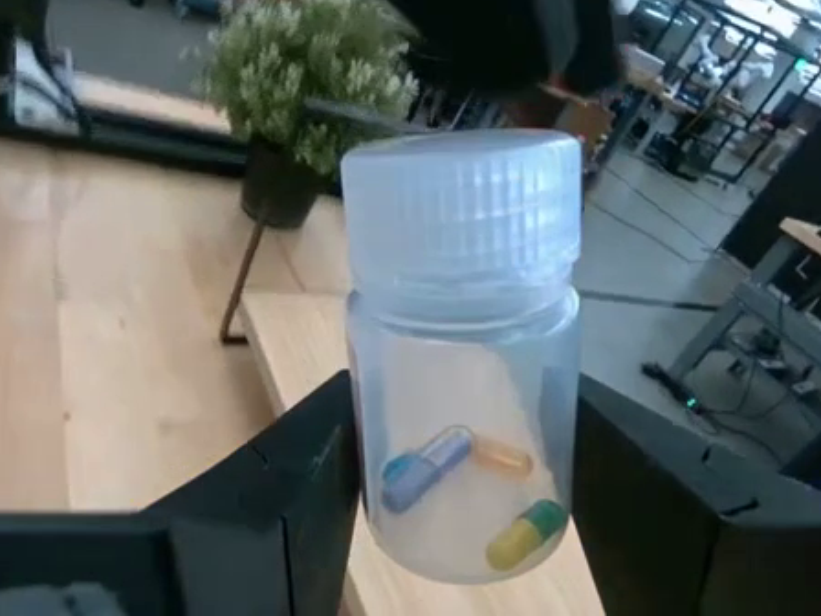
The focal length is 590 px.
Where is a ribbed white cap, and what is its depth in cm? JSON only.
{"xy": [460, 197], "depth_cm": 7.2}
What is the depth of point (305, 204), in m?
0.553
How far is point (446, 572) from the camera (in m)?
0.088
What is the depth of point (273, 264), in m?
0.513
